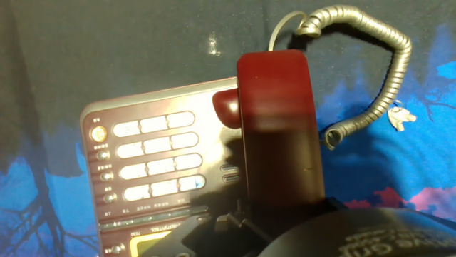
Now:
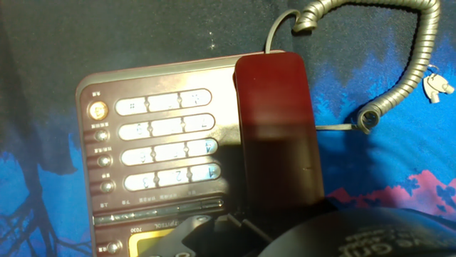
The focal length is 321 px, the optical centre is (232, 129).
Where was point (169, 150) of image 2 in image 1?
[160, 165]
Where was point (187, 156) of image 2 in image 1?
[175, 170]
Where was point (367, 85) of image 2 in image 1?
[336, 109]
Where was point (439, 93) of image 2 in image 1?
[403, 122]
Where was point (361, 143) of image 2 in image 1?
[331, 162]
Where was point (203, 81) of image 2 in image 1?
[187, 104]
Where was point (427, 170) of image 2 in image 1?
[389, 187]
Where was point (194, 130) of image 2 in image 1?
[181, 147]
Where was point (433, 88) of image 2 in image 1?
[397, 120]
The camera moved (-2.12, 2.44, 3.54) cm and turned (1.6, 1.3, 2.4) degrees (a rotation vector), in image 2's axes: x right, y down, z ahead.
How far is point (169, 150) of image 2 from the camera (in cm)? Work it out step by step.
In image 1: (160, 165)
Lens distortion: small
With the camera's turn undone = (160, 165) rotated by (-1.6, -1.3, -2.4) degrees = (154, 177)
Shift in y = 177 − 150 = 27 px
Pixels from centre = 177 − 129 = 48 px
Depth = (focal length × move down − pixels from centre × move ahead) ÷ shift = (321 × 2.44 − 48 × 3.54) ÷ 27 = (783.24 − 169.92) ÷ 27 = 613.32 ÷ 27 = 22.7 cm
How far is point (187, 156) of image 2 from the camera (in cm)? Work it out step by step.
In image 1: (175, 170)
Lens distortion: small
With the camera's turn undone = (175, 170) rotated by (-1.6, -1.3, -2.4) degrees = (169, 182)
Shift in y = 182 − 156 = 26 px
Pixels from centre = 182 − 129 = 53 px
Depth = (focal length × move down − pixels from centre × move ahead) ÷ shift = (321 × 2.44 − 53 × 3.54) ÷ 26 = (783.24 − 187.62) ÷ 26 = 595.62 ÷ 26 = 22.9 cm
